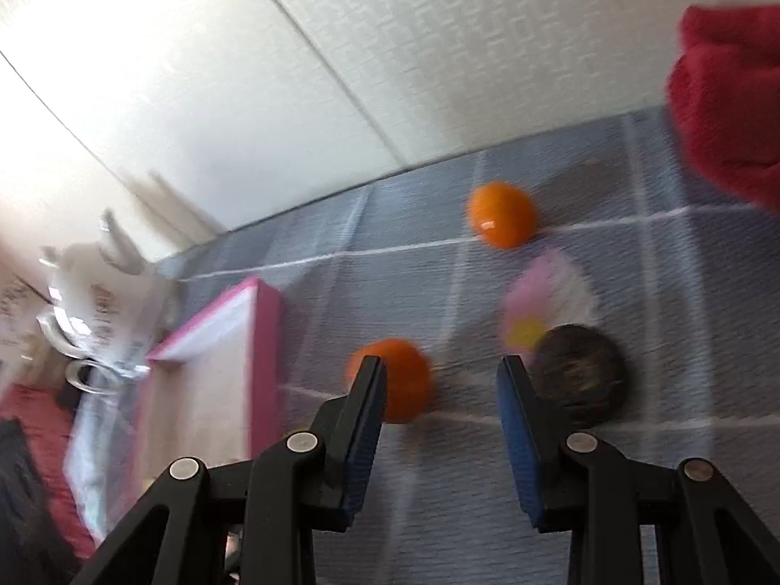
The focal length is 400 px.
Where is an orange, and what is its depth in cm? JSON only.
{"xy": [501, 215], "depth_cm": 20.0}
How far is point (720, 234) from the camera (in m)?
0.156
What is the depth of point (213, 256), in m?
0.433
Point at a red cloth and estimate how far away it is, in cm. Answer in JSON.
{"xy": [769, 121], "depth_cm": 11.1}
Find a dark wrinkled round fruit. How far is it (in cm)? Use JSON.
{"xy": [578, 370], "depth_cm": 13.9}
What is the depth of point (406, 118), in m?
0.282
